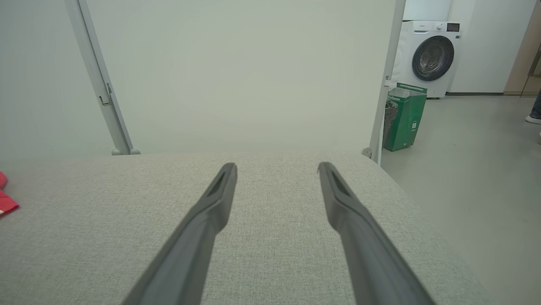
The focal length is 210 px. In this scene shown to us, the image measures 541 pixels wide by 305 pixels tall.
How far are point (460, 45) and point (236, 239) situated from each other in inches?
132.00

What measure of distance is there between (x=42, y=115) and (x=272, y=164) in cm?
88.7

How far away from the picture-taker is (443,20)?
8.184 feet

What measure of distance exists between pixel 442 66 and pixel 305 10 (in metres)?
2.811

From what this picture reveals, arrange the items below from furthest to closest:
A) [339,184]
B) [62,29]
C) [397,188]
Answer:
[62,29] > [397,188] > [339,184]

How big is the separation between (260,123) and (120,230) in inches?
21.07

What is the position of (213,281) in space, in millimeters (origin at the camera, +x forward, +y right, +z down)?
(202, -56, 127)

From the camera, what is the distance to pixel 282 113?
708mm

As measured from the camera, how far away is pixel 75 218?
0.272 m

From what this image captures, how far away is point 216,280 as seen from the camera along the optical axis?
0.203 m

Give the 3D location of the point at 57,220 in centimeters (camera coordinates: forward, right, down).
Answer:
(26.8, -28.6, 9.3)

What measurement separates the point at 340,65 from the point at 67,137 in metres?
0.998

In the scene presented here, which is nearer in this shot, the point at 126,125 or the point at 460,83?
the point at 126,125

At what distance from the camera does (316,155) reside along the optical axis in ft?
1.510

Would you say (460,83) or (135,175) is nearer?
(135,175)

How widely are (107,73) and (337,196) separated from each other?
0.854 metres

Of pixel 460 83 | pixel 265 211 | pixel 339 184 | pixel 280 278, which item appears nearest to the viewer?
pixel 339 184

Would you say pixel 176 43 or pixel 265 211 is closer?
pixel 265 211

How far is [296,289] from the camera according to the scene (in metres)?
0.197

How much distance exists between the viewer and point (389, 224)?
0.272 meters

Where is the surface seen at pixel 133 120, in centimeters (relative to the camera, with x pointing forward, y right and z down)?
(73.8, -48.9, -11.0)

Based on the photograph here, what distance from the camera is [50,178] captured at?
372mm

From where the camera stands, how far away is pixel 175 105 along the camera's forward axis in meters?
0.710
